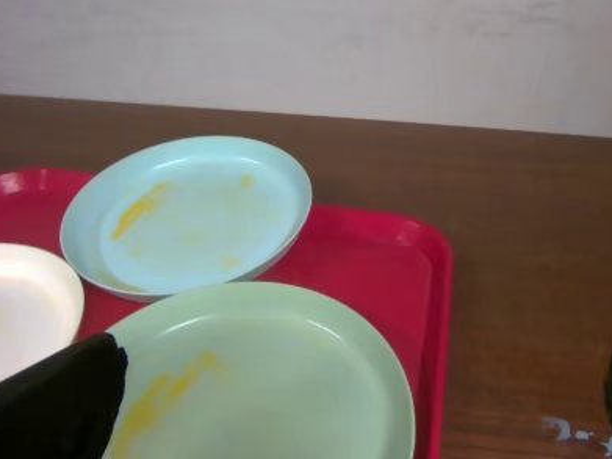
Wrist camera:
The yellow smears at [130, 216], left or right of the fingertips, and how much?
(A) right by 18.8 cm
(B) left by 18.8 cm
B

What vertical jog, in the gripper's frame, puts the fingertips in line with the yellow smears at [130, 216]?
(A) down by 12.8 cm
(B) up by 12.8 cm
A

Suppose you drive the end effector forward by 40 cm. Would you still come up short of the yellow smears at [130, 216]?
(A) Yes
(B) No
B

